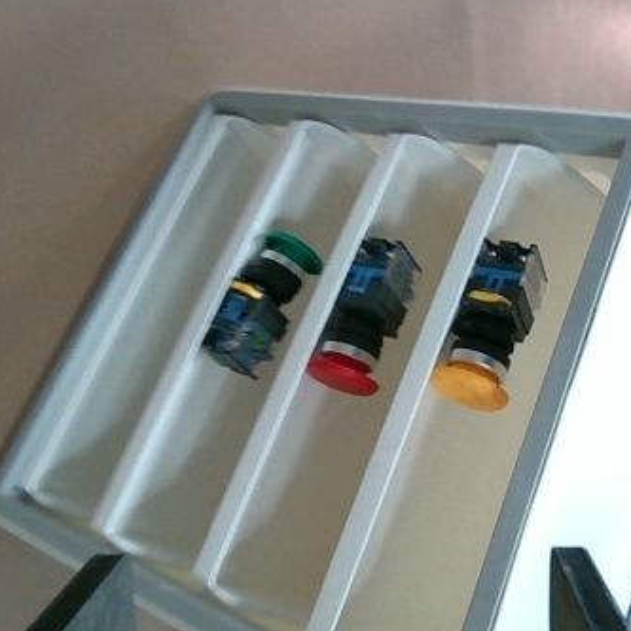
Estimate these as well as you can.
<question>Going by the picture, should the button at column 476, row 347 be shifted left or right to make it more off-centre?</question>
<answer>Right</answer>
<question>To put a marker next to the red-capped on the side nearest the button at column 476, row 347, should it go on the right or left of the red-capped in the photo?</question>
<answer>Right</answer>
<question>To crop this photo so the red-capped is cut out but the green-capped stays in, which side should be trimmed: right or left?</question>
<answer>Right</answer>
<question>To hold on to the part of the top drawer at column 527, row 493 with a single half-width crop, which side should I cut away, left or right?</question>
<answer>Left</answer>
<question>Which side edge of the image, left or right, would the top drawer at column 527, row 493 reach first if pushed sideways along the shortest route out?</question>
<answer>Right</answer>
